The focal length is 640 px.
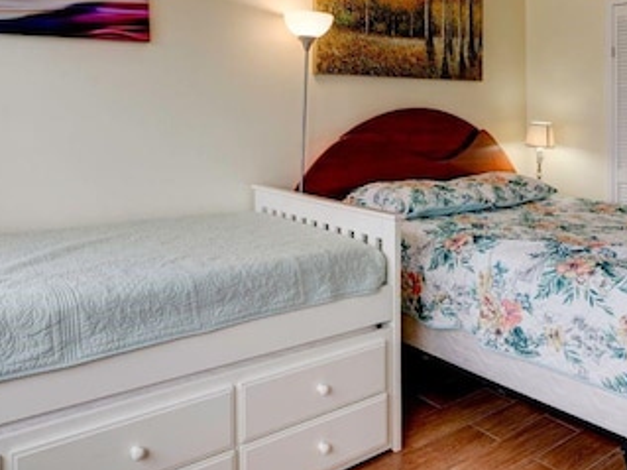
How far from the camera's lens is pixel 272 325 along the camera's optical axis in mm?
2062

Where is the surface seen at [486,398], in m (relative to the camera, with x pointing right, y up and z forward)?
(0.79, -0.74, 2.93)

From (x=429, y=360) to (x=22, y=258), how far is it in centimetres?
198

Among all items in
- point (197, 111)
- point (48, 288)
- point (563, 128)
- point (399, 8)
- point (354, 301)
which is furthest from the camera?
point (563, 128)

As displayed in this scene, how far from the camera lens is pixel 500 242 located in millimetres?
2495

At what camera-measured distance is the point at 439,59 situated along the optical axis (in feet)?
12.3

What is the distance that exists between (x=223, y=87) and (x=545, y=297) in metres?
1.72

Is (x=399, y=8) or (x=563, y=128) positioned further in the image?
(x=563, y=128)

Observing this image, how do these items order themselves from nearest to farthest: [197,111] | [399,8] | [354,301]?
[354,301], [197,111], [399,8]

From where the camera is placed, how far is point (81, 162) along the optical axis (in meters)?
2.65

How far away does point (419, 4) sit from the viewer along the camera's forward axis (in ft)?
11.9

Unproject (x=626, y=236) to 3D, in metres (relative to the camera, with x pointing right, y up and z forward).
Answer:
(1.33, 0.00, 2.68)

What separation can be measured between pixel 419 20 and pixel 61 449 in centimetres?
294

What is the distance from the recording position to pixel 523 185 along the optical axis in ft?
11.9

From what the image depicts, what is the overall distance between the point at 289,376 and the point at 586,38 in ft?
10.2

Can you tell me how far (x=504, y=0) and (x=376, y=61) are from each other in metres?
1.28

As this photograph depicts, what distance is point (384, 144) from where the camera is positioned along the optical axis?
3513 mm

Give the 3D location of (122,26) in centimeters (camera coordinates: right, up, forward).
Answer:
(-80, 88, 264)

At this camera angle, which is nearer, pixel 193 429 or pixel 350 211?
pixel 193 429

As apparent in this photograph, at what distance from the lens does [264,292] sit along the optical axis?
6.63 ft

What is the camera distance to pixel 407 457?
243 centimetres

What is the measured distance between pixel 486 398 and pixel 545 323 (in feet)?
2.67

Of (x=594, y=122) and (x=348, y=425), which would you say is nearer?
(x=348, y=425)
